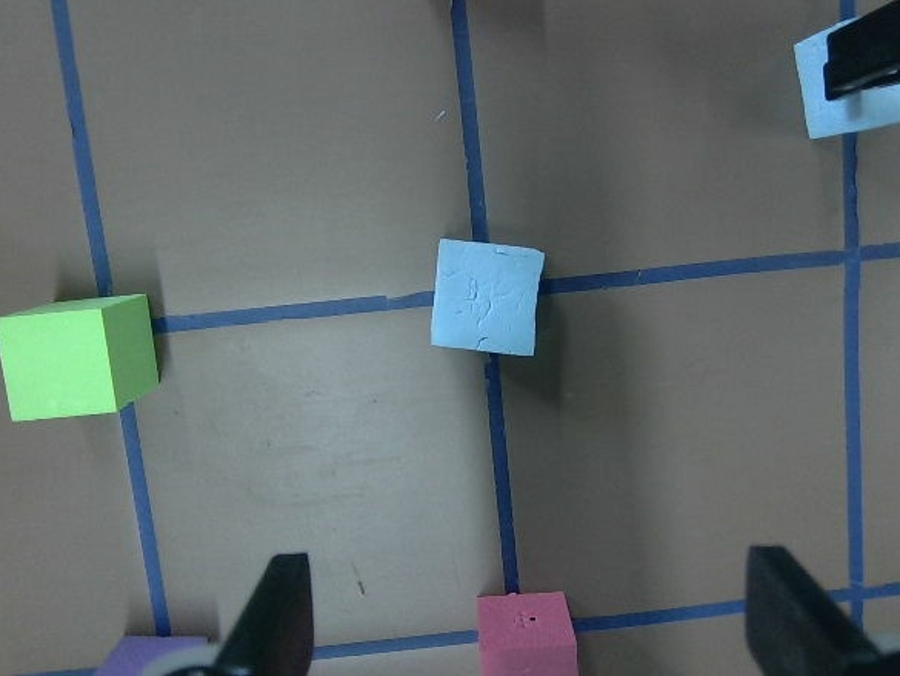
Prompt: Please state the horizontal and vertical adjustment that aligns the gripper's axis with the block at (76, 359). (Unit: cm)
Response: Left by 23.3 centimetres, up by 0.2 centimetres

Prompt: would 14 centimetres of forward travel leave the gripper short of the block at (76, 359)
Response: Yes

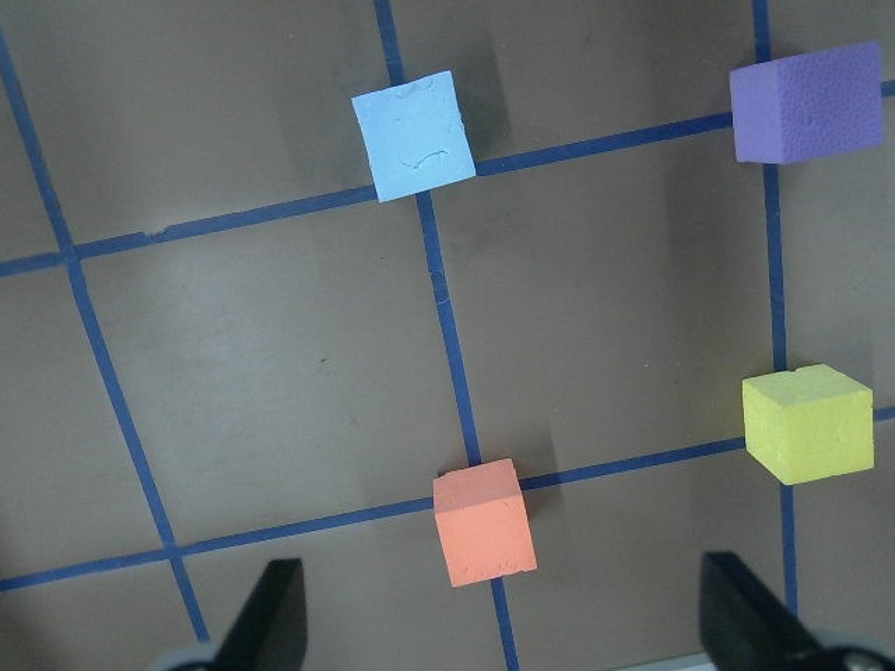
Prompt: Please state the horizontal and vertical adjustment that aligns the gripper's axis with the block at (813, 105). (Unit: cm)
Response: Right by 19.7 centimetres, up by 16.6 centimetres

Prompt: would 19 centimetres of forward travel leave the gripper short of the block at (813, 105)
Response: Yes

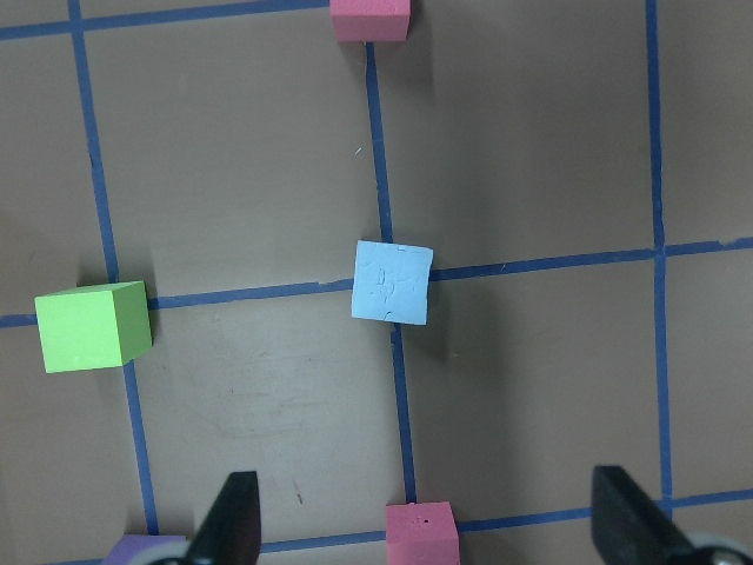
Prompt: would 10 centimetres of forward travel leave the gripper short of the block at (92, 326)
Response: Yes

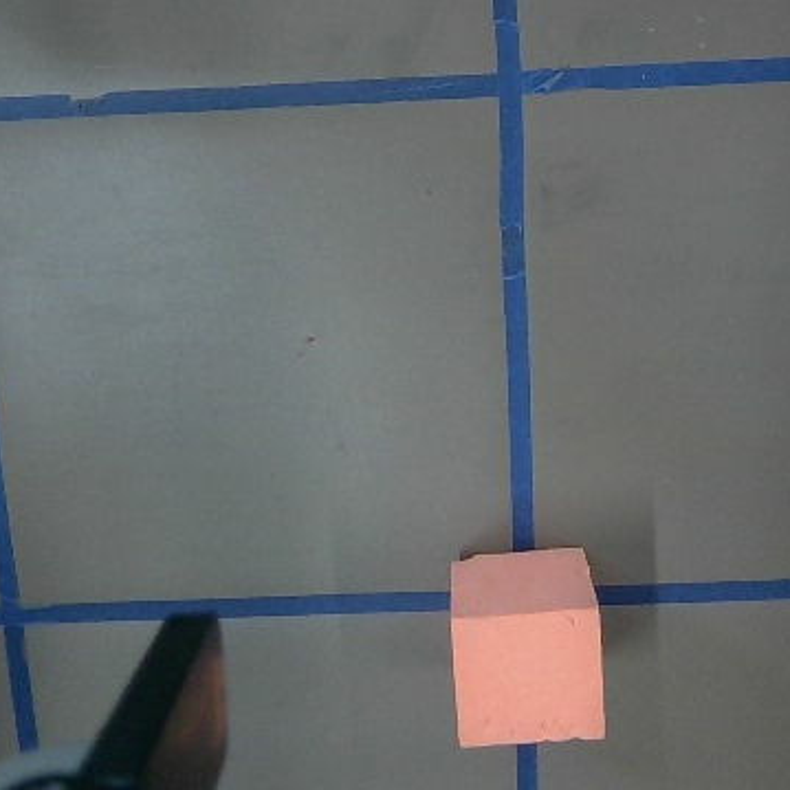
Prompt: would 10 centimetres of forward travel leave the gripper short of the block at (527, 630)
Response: Yes

